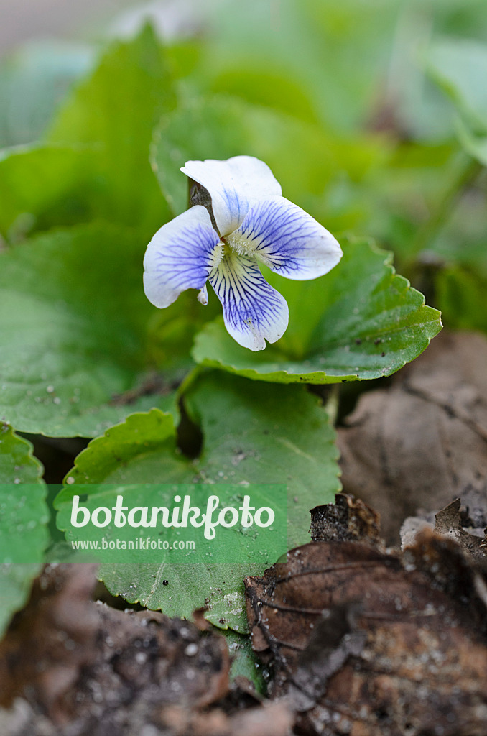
Operator: Which is nearer to the camera, would you say: the spot at x=156, y=336 or the green leaf near x=225, y=457?
Robot: In this photo, of the spot at x=156, y=336 and the green leaf near x=225, y=457, the one closer to the camera is the green leaf near x=225, y=457.
Operator: Which is the more faraway one, the spot at x=440, y=598 or the spot at x=302, y=416?
Robot: For the spot at x=440, y=598 versus the spot at x=302, y=416, the deeper object is the spot at x=302, y=416.
Operator: Not the pixel distance, the real one: how far is the white petal near x=286, y=241 from the spot at x=156, y=336, in metres? No need to be exact.
Robot: The 3D distance between the white petal near x=286, y=241 and the spot at x=156, y=336 comes to 0.04 m.
